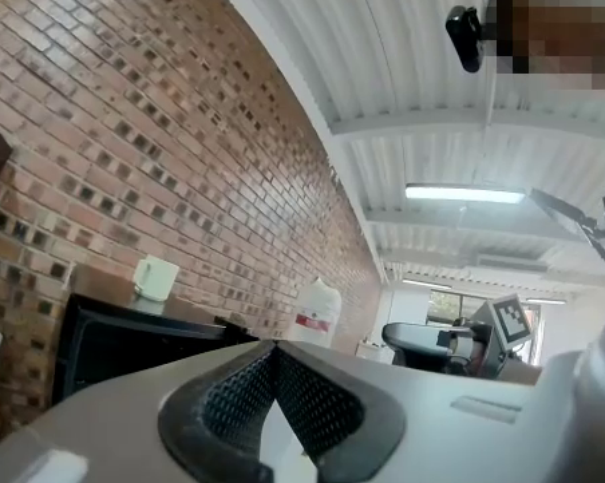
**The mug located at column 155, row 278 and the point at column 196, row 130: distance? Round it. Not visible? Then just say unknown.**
about 0.61 metres

